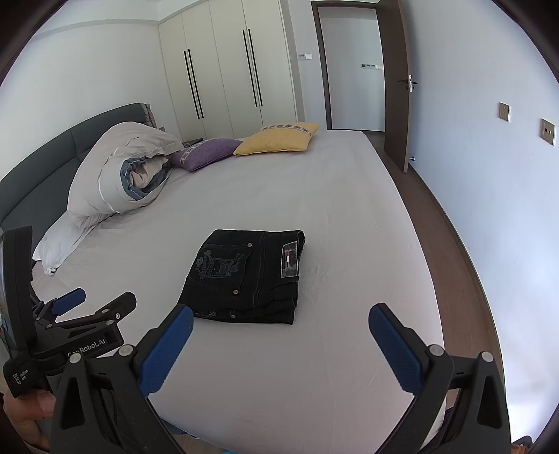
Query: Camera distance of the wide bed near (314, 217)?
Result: 0.63 m
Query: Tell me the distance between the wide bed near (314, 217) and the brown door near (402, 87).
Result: 2.10 m
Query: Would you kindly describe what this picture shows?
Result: A gripper with blue-padded fingers is held over a pale bed in a bedroom, with dark folded clothing, a rolled-up quilt and two cushions on the bed, and a wardrobe and a doorway behind it.
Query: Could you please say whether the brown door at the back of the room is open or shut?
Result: The brown door is open.
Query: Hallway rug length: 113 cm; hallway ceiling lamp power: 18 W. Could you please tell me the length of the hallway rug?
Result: 113 cm
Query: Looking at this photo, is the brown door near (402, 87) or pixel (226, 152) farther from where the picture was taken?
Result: The brown door near (402, 87)
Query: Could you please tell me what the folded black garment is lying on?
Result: The folded black garment is lying on the bed.
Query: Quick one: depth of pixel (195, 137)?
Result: 2.14 m
